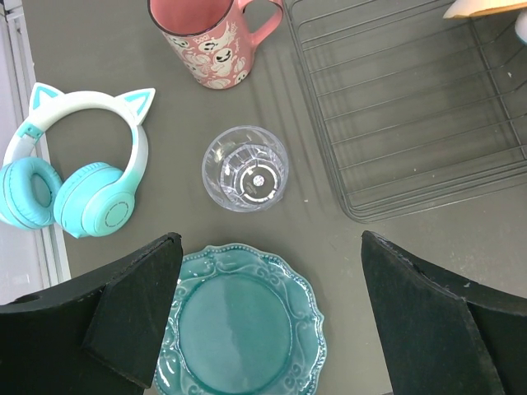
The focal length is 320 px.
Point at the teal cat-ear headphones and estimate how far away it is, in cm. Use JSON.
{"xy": [92, 205], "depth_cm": 34.4}
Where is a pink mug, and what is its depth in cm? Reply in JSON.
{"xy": [207, 33], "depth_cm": 30.1}
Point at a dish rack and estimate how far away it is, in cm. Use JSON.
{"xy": [416, 94], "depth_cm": 38.1}
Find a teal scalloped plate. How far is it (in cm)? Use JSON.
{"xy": [244, 335], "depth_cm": 36.4}
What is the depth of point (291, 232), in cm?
38.0
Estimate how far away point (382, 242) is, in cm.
12.6
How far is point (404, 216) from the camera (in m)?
0.365
